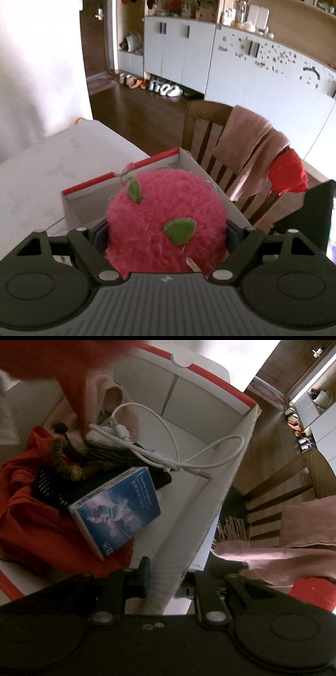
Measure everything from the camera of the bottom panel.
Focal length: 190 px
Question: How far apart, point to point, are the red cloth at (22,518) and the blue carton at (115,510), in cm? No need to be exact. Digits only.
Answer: 8

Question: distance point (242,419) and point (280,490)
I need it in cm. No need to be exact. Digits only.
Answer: 145

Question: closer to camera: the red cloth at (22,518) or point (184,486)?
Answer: red cloth at (22,518)

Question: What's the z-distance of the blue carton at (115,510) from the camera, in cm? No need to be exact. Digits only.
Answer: 15

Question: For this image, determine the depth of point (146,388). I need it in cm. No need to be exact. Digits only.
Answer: 23

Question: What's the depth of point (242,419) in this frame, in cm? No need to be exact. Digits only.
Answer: 19

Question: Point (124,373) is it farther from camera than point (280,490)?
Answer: no

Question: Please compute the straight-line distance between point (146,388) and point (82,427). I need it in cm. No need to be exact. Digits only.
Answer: 11

